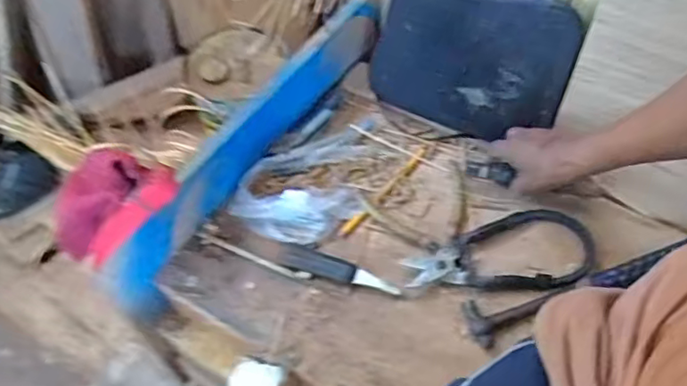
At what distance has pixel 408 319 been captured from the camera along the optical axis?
0.625m

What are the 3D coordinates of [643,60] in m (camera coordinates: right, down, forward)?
(0.325, -0.144, 0.611)

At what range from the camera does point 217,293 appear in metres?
0.657

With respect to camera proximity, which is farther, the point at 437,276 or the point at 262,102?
the point at 262,102

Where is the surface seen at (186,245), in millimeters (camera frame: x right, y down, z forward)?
(-174, 59, 691)

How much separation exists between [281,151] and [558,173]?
33.0 cm

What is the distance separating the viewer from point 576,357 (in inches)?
17.78

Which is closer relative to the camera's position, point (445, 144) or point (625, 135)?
point (625, 135)

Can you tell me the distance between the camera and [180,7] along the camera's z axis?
121.4 centimetres

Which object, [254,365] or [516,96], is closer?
[254,365]

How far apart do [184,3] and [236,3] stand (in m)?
0.229

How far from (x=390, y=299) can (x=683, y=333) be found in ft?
1.073

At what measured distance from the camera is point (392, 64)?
72.6 cm

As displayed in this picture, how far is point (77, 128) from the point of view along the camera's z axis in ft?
3.857

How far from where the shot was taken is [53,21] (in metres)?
1.209

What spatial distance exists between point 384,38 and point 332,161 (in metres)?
0.163

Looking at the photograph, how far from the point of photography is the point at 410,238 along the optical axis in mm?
674

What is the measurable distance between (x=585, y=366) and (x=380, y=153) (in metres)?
0.379

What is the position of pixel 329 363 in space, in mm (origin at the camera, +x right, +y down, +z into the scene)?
(-13, 168, 599)

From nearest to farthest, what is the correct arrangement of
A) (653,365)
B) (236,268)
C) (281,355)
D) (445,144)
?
(653,365), (281,355), (236,268), (445,144)

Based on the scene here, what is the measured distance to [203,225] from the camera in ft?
2.286

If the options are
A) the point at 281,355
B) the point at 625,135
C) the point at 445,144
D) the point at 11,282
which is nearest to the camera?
the point at 625,135

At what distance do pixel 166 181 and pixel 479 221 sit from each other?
0.350m
